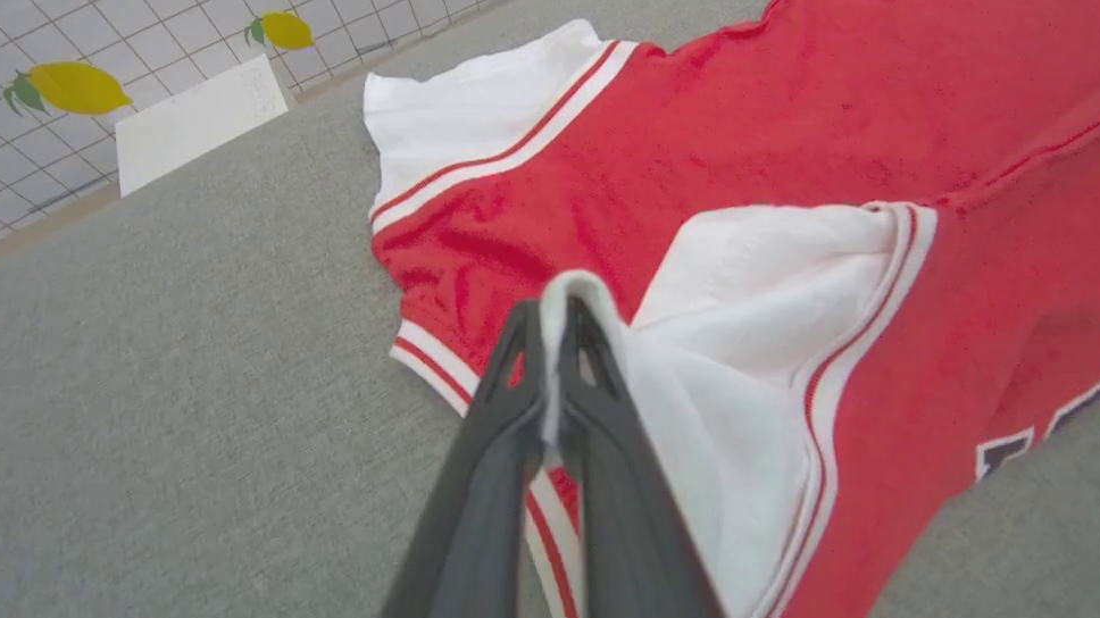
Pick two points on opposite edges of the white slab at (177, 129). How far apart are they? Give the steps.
Real size ≈ 21.6 cm
Opposite edges: (118, 159), (277, 80)
Apparent size = √((277 − 118)² + (159 − 80)²) = 178 px
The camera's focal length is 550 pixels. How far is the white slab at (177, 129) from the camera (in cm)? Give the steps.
Depth = focal length × real size / apparent size = 550 × 21.6 / 178 = 66.7 cm
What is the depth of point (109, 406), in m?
0.229
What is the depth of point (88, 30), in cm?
61.6
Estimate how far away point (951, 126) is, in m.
0.231
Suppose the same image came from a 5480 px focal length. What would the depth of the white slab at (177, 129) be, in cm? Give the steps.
Depth = focal length × real size / apparent size = 5480 × 21.6 / 178 = 665.0 cm
